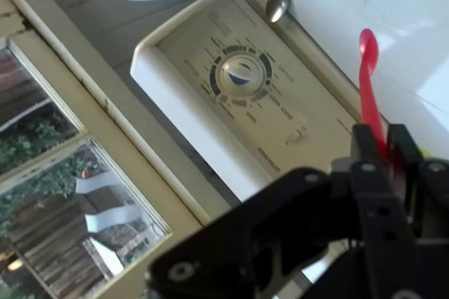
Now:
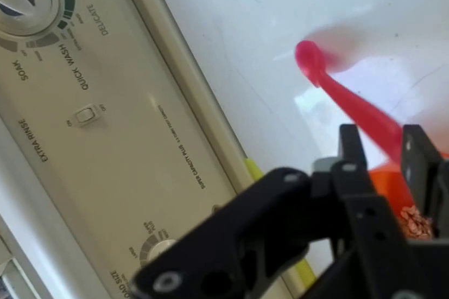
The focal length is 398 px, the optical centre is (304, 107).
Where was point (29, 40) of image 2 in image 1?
[252, 97]
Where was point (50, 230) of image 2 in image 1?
hidden
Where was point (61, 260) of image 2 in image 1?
hidden
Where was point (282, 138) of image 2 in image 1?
[432, 114]
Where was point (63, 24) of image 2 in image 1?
[268, 81]
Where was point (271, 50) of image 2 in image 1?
[412, 55]
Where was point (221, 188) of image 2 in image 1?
hidden
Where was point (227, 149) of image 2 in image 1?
hidden
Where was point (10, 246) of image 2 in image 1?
hidden
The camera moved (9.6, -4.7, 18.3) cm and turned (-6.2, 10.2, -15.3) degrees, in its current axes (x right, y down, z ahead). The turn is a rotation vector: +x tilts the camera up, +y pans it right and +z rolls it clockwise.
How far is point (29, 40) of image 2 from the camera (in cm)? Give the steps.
In image 1: (252, 97)
Lens distortion: small
Without the rotation = (252, 97) rotated by (6.2, -10.2, 15.3) degrees = (188, 29)
Disparity in x = 188 - 29 = 159 px
Pixels from centre = 188 - 304 = -116 px
Depth = (focal length * move right - pixels from centre * move ahead) / disparity = (398 * 9.6 - (-116) * 18.3) / 159 = (3820.8 - (-2122.8)) / 159 = 5943.6 / 159 = 37.4 cm
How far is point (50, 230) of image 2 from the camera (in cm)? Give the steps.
In image 1: hidden, so can't triangulate
Depth: about 37.1 cm
